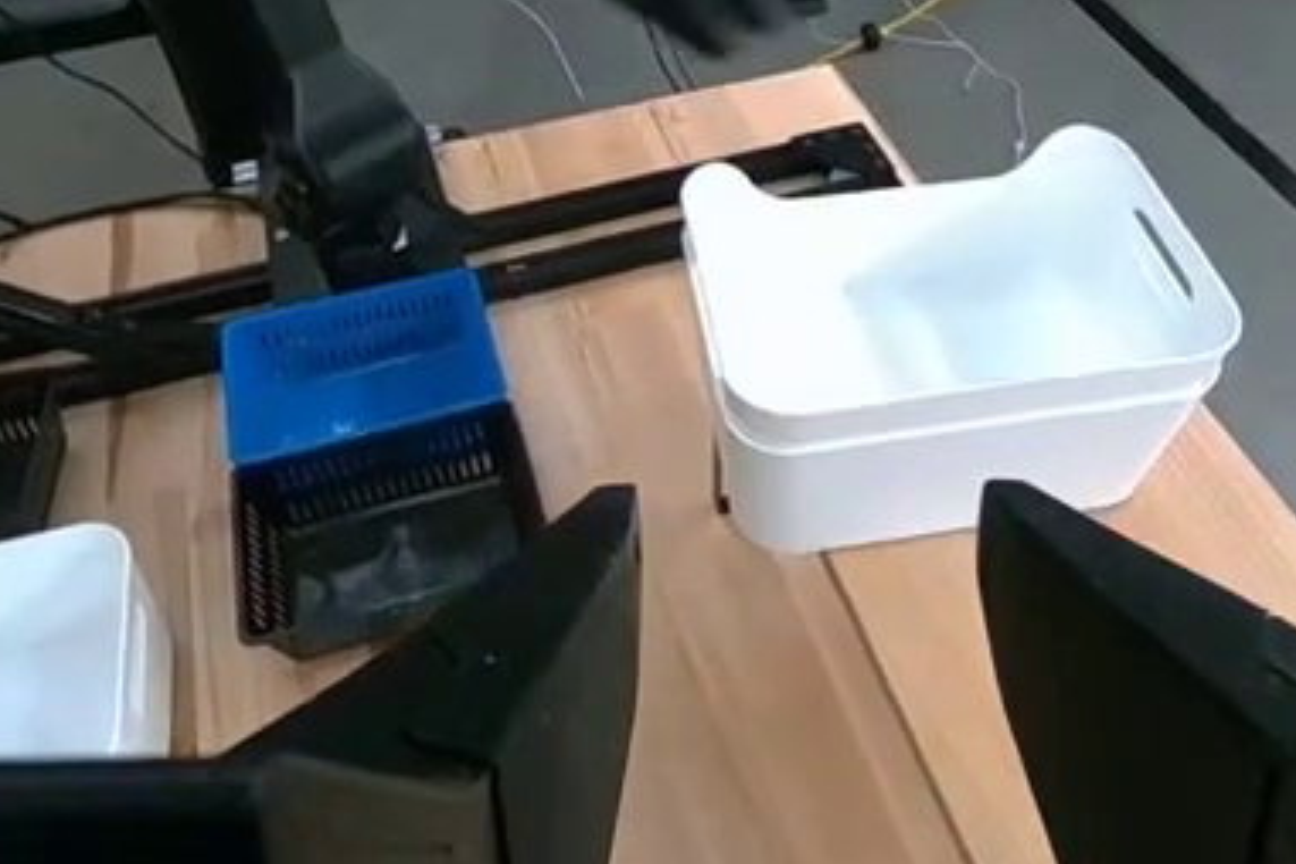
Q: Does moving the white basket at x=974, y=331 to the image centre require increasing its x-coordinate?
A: no
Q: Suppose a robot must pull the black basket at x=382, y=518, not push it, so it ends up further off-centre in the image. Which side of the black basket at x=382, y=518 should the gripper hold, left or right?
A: left
